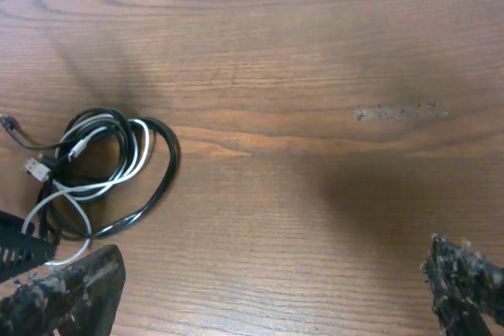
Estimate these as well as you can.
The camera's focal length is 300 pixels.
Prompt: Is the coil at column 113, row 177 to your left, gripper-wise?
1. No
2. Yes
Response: 2

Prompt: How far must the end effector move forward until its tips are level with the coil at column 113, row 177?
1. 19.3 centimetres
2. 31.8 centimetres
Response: 1

